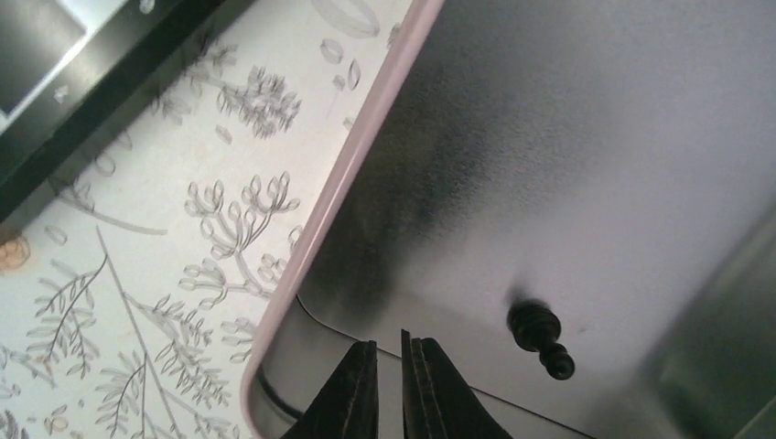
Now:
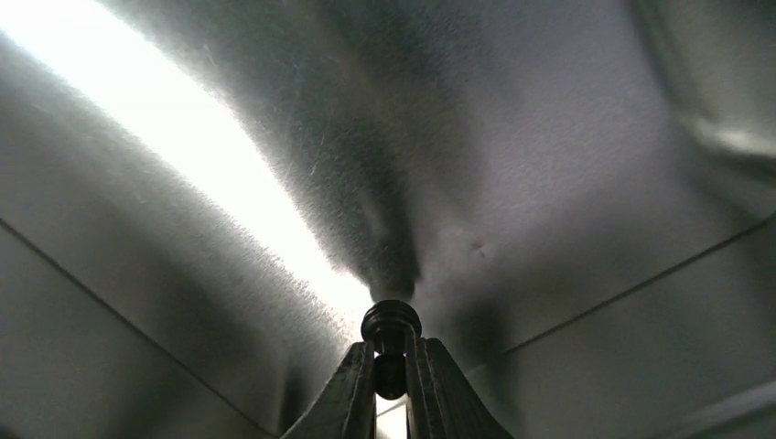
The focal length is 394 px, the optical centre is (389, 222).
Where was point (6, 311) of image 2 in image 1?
out of view
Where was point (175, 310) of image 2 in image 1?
out of view
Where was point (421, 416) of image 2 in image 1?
on the gripper
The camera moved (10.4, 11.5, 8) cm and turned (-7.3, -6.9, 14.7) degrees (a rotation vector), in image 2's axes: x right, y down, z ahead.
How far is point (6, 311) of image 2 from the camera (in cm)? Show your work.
In image 1: out of view, so can't triangulate
Estimated depth ≈ 9.9 cm
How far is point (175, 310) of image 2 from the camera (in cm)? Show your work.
In image 1: out of view, so can't triangulate
Estimated depth ≈ 11.8 cm
